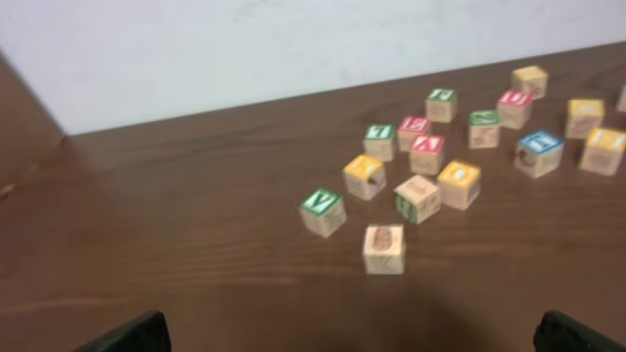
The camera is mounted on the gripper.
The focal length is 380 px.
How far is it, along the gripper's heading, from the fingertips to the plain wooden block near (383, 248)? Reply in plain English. The gripper's remaining advance to be level with the plain wooden block near (383, 248) is 0.186 meters.
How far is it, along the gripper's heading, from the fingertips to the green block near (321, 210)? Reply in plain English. The gripper's remaining advance to be level with the green block near (321, 210) is 0.238 meters.
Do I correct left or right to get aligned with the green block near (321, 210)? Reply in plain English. The green block near (321, 210) is positioned to the gripper's left.
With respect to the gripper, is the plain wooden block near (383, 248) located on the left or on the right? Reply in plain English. To center on the plain wooden block near (383, 248), the arm must translate right.
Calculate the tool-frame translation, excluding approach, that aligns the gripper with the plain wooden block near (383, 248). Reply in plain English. The sideways and vertical offset from the gripper's axis to the plain wooden block near (383, 248) is 0.028 meters right and 0.097 meters down.
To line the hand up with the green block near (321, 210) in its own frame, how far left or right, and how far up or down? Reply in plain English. In the end effector's frame, pointing the fingers straight at the green block near (321, 210) calls for a shift of 0.025 meters left and 0.091 meters down.
